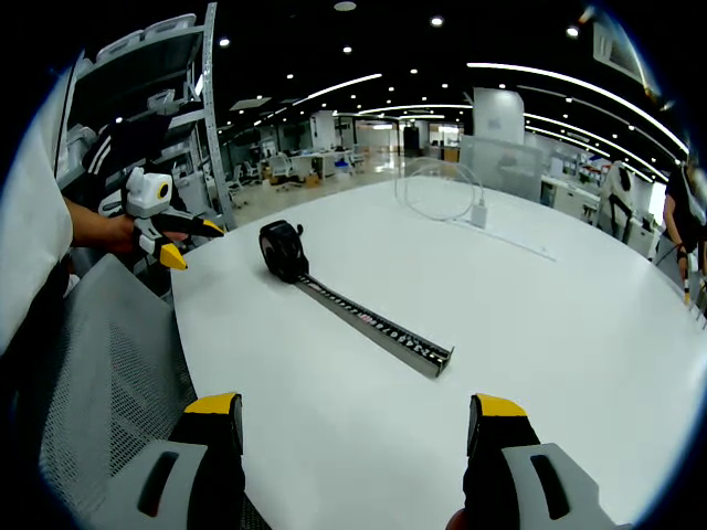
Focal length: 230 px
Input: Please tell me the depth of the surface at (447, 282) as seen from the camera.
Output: 31.1cm.
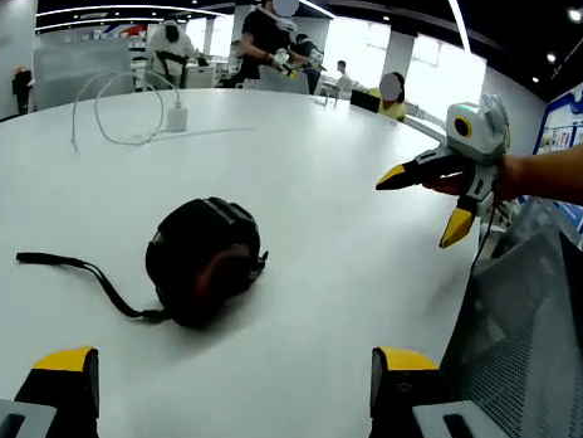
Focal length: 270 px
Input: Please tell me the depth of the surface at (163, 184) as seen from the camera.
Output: 34.7cm.
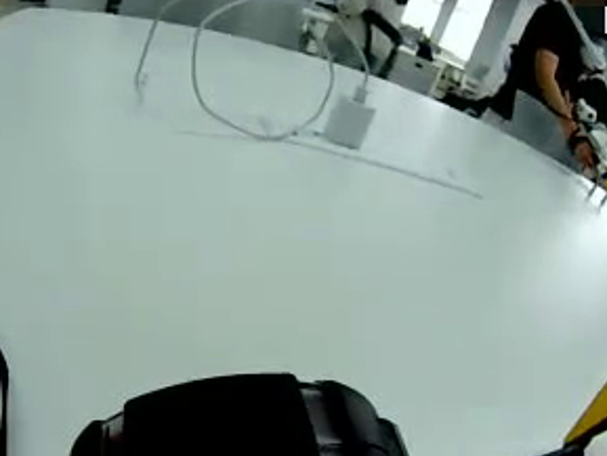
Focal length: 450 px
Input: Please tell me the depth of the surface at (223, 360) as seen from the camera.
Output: 20.0cm.
